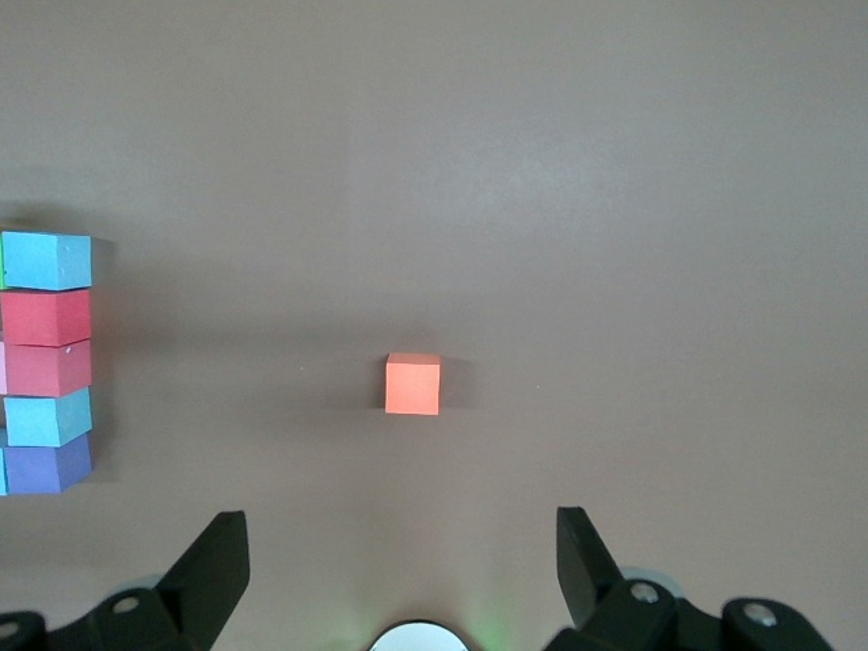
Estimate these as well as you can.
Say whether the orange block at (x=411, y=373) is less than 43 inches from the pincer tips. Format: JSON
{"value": true}
